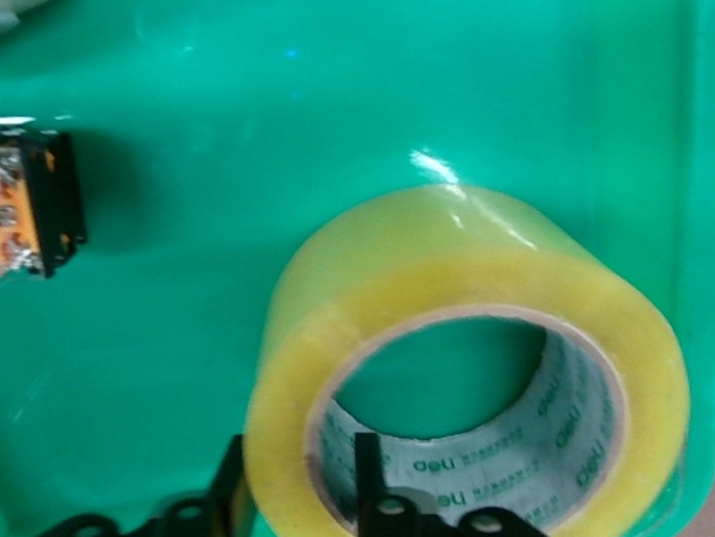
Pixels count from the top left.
Q1. I'm trying to tell which is farther from the camera, the point at 267,462 or the point at 433,402.
A. the point at 433,402
B. the point at 267,462
A1. A

Q2. Looking at this photo, is the point at 690,278 or the tape at pixel 467,383 farther from where the picture was taken?
A. the tape at pixel 467,383
B. the point at 690,278
A2. A

Q3. Checking: how far is the point at 566,33 from my camera right now?
A. 26.5 centimetres
B. 14.4 centimetres
A3. B

Q4. What depth does the camera see the point at 47,89 at?
A. 13.8 centimetres
B. 24.2 centimetres
A4. A

Q5. Can you see whether the point at 61,144 or the point at 544,201 is farther from the camera?
A. the point at 61,144
B. the point at 544,201
A5. B

Q6. Now find how far the tape at pixel 467,383 is from the point at 61,144.
A. 24.8 centimetres
B. 14.1 centimetres
A6. B

